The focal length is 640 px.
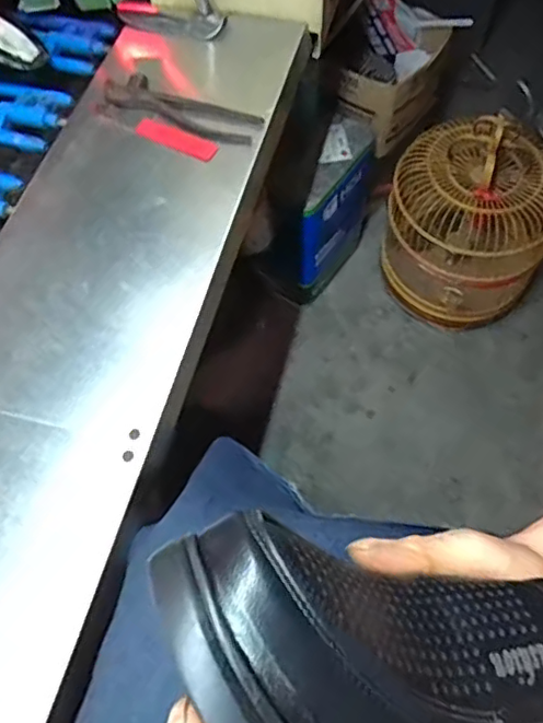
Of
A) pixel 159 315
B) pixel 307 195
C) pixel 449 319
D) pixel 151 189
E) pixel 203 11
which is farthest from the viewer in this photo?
pixel 449 319

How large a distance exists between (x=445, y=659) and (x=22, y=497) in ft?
1.37

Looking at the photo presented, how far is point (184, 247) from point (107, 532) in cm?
28.8

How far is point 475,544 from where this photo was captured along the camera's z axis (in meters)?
0.29

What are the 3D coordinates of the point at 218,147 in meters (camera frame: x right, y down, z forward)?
(-0.061, -0.247, 0.719)

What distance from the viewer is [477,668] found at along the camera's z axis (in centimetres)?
22.8

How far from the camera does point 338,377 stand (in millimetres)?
1430

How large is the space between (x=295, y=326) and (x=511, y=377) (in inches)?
19.86

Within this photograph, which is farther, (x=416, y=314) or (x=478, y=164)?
(x=416, y=314)

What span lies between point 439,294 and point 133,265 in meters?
0.93

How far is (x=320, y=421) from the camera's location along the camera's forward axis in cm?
138.0

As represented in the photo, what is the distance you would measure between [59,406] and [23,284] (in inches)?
5.57

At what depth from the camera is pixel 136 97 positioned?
29.30 inches

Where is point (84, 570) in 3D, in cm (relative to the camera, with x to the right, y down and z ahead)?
(-14.6, 16.3, 52.7)

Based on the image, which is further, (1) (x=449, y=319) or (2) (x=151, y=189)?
(1) (x=449, y=319)

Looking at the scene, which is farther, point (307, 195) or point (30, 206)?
point (307, 195)

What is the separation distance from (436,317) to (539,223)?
0.34 meters

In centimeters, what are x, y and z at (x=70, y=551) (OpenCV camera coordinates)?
(-15.9, 15.0, 53.2)

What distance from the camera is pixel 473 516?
129.9 centimetres

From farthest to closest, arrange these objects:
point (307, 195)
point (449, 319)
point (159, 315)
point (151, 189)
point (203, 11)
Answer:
point (449, 319), point (307, 195), point (203, 11), point (151, 189), point (159, 315)

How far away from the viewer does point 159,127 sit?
73.6 centimetres

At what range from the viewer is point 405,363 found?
4.653ft

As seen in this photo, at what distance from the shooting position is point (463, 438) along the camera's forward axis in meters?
1.34
